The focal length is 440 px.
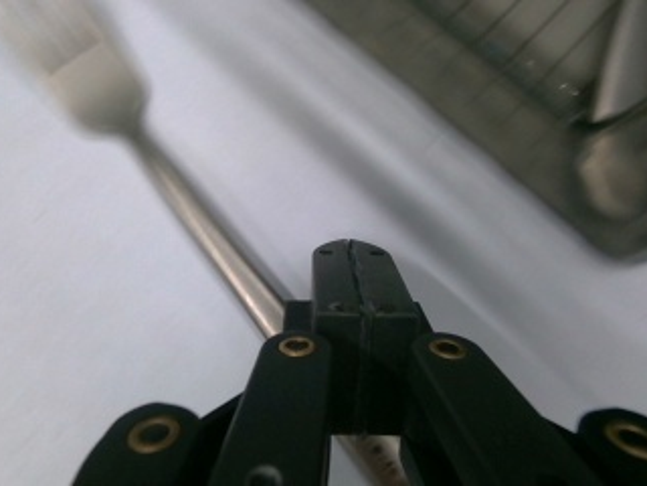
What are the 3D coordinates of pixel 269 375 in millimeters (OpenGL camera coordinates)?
(-7, -18, -60)

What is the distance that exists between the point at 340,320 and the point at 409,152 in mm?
64

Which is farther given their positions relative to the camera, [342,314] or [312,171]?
[312,171]

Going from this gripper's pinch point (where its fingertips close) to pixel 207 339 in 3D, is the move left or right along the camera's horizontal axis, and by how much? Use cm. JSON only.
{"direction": "left", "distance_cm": 3.3}

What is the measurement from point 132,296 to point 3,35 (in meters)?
0.091

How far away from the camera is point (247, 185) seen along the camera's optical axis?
0.387ft

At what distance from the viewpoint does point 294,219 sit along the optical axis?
11.6cm

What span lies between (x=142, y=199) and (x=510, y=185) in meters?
0.099

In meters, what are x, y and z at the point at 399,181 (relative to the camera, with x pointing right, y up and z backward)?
(0.020, 0.017, -0.119)

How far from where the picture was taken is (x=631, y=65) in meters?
0.127

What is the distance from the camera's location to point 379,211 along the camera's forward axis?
117 mm

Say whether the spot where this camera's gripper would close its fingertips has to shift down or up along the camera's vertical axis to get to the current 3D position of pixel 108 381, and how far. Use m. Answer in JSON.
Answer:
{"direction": "down", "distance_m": 0.028}

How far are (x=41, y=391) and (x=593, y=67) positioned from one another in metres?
0.170

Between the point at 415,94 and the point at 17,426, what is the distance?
0.440 feet

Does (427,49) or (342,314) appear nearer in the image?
(342,314)

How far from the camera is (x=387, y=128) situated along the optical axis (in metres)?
0.122

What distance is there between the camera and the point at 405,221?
0.116m

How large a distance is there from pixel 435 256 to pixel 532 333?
2.9 cm

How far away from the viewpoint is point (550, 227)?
116mm

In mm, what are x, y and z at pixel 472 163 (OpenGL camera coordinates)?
(40, 22, -120)

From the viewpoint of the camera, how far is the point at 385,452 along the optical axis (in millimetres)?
86

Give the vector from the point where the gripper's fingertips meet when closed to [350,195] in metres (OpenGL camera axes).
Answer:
(0.004, 0.019, -0.005)

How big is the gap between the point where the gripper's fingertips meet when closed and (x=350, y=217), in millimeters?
14

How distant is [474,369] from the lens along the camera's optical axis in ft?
0.211

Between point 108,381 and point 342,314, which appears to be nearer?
point 342,314
